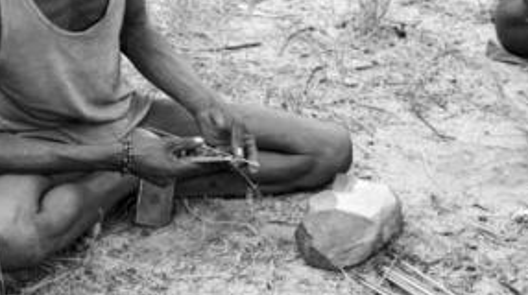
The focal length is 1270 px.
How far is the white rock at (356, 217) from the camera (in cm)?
277.9
